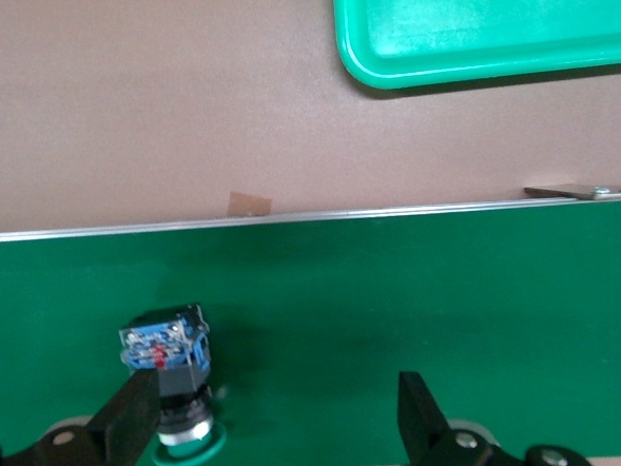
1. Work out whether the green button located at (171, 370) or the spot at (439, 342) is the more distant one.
I think the spot at (439, 342).
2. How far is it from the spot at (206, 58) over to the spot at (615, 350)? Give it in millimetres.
I get 297 millimetres.
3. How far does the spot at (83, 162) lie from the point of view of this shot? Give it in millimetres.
It's roughly 280 millimetres from the lens.
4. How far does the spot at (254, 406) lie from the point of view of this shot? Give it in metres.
Its depth is about 0.231 metres.
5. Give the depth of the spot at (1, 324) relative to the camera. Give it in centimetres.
22.6 centimetres, roughly.
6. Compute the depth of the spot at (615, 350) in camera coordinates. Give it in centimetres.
Roughly 22.0 centimetres.
